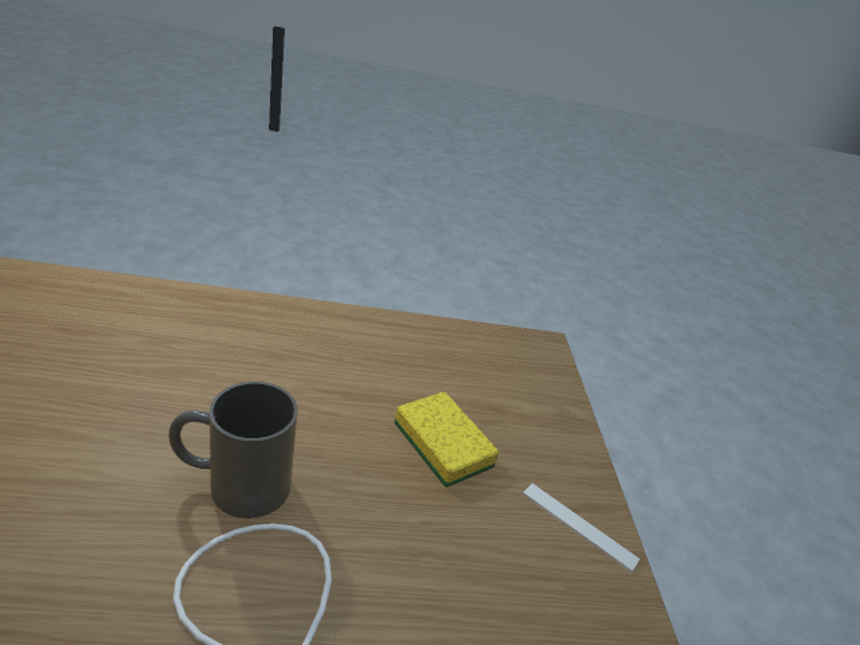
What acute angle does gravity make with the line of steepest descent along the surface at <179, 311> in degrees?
90°
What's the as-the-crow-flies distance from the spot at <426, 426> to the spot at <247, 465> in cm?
20.5 centimeters
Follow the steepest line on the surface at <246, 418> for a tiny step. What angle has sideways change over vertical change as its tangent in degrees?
0°
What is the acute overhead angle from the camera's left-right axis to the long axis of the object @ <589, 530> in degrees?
39°
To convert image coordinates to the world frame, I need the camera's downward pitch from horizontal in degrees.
34°
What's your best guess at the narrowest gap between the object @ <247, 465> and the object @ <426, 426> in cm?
13.3 centimeters
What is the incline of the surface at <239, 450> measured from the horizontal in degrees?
90°
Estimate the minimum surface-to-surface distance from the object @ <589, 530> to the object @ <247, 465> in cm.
23.3 centimeters
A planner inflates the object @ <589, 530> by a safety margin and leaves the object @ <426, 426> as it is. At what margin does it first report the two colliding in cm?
4.1 centimeters
